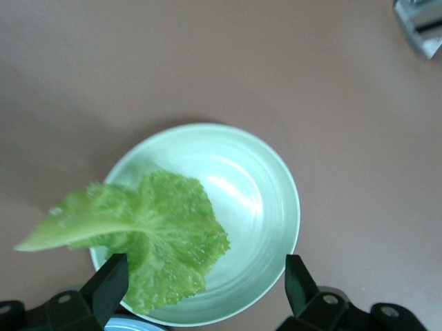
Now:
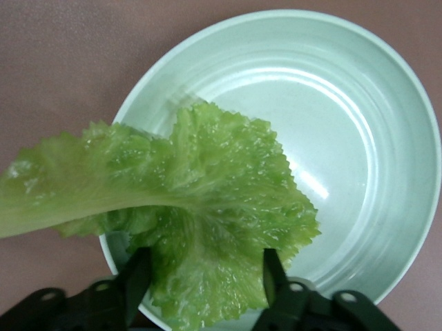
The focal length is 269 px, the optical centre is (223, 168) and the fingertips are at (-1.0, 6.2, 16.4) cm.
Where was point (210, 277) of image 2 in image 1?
[158, 276]
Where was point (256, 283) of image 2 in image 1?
[187, 279]
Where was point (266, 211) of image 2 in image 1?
[194, 234]
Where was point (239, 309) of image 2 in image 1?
[177, 298]
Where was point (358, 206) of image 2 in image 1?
[255, 229]
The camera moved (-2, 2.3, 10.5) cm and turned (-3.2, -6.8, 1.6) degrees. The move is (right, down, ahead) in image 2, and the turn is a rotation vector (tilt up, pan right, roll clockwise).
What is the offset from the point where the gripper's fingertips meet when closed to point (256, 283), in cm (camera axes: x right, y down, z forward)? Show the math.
Match in image 1: (187, 279)
Lens distortion: small
Without the rotation = (187, 279) rotated by (3.2, 6.8, -1.6) degrees = (222, 261)
Shift in x = 222 - 256 = -34 px
Pixels from centre = 222 - 223 = -1 px
Depth = (focal length * move right - pixels from centre * move ahead) / shift = (269 * (-2) - (-1) * 10.5) / (-34) = (-538 - (-10.5)) / (-34) = -527.5 / (-34) = 15.5 cm
Right of the camera = (x - centre x) * depth / focal length = (256 - 223) * 15.5 / 269 = 1.9 cm
Down from the camera = (y - centre y) * depth / focal length = (283 - 168) * 15.5 / 269 = 6.6 cm
Offset = (right, down, depth) - fingertips = (1.9, 6.6, 15.5) - (-1.0, 6.2, 16.4) = (2.9, 0.4, -0.9) cm
Would the fingertips close on that exact spot? maybe
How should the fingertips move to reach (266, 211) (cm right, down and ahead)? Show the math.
Match in image 1: (194, 234)
Lens distortion: small
Without the rotation = (194, 234) rotated by (3.2, 6.8, -1.6) degrees = (228, 218)
Shift in x = 228 - 266 = -38 px
Pixels from centre = 228 - 223 = 5 px
Depth = (focal length * move right - pixels from centre * move ahead) / shift = (269 * (-2) - 5 * 10.5) / (-38) = (-538 - 52.5) / (-38) = -590.5 / (-38) = 15.5 cm
Right of the camera = (x - centre x) * depth / focal length = (266 - 223) * 15.5 / 269 = 2.5 cm
Down from the camera = (y - centre y) * depth / focal length = (211 - 168) * 15.5 / 269 = 2.5 cm
Offset = (right, down, depth) - fingertips = (2.5, 2.5, 15.5) - (-1.0, 6.2, 16.4) = (3.5, -3.7, -0.9) cm
Would the fingertips close on that exact spot? no
